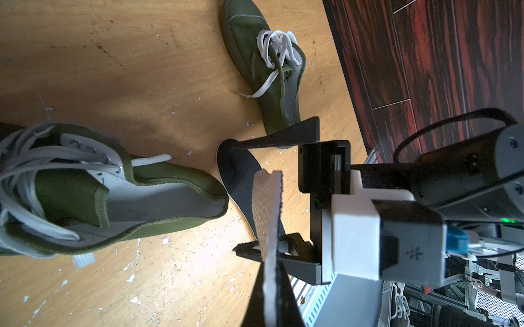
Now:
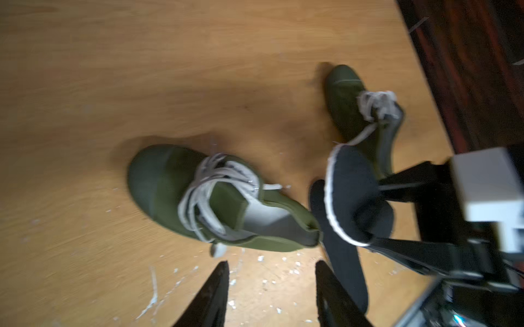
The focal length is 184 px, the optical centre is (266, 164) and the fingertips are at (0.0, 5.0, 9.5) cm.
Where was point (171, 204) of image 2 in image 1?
out of view
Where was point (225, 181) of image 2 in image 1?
[56, 166]
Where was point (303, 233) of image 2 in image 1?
[209, 204]
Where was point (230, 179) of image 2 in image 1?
[67, 163]
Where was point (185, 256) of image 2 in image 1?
[37, 276]
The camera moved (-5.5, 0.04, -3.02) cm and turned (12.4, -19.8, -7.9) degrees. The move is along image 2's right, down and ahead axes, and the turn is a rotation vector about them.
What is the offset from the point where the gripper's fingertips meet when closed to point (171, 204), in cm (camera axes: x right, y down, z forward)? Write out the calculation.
Same point in image 1: out of view, so can't triangulate
Estimated depth ~ 21.0 cm
Right of the camera ~ -10.9 cm
Down from the camera ~ 4.3 cm
Offset = (right, down, depth) - fingertips = (-10.9, 4.3, 21.0) - (0.0, 5.0, 9.5) = (-10.9, -0.7, 11.5) cm
Is that point where the fingertips would close? no
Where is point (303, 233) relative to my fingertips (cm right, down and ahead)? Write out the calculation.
Same point in image 1: (209, 204)
Lens distortion: small
Without the rotation = (209, 204) rotated by (-12.4, 19.8, 7.9) degrees = (265, 241)
Parallax in x = 265 - 303 = -38 px
Pixels from centre = 265 - 266 = -1 px
Depth = (focal length * move right - pixels from centre * move ahead) / parallax = (184 * (-5.5) - (-1) * (-3.02)) / (-38) = (-1012 - 3.02) / (-38) = -1015.02 / (-38) = 26.7 cm
Right of the camera ~ 5.4 cm
Down from the camera ~ 9.4 cm
Offset = (right, down, depth) - fingertips = (5.4, 9.4, 26.7) - (0.0, 5.0, 9.5) = (5.4, 4.4, 17.2) cm
Is that point where the fingertips would close? no
